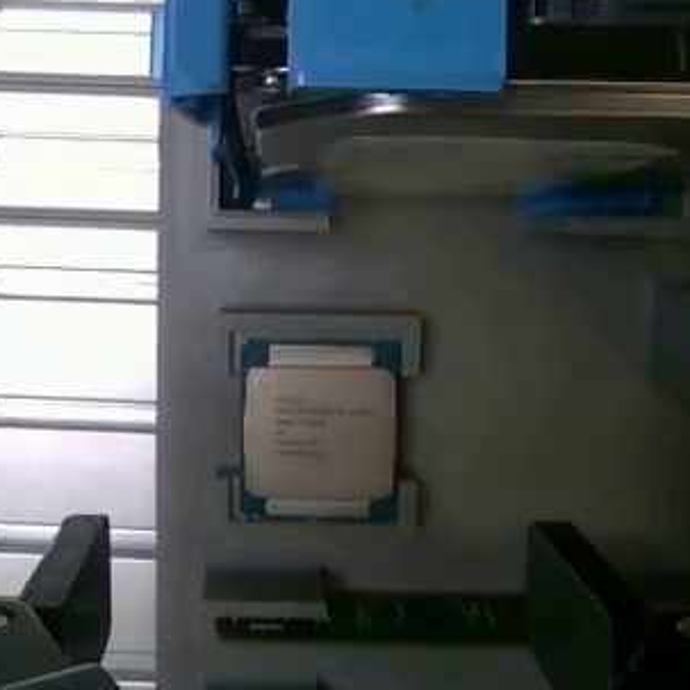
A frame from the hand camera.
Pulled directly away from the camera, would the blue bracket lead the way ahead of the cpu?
no
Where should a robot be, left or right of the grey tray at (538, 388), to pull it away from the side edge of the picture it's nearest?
left
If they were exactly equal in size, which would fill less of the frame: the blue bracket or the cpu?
the cpu
